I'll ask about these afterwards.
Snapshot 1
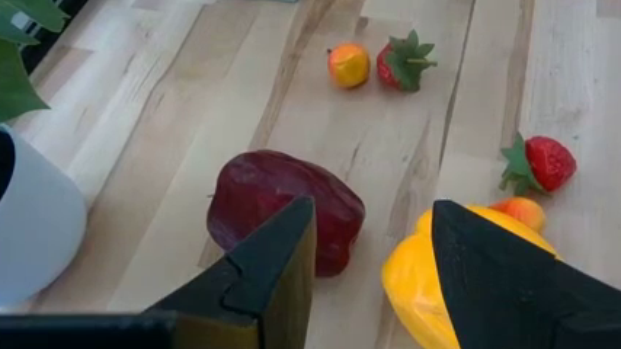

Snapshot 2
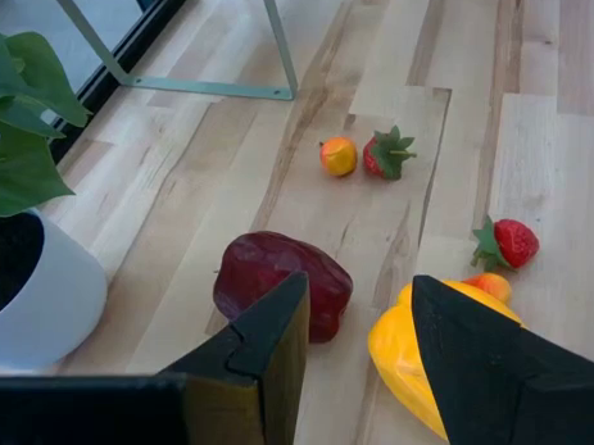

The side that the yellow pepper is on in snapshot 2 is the right.
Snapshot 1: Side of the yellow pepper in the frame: right.
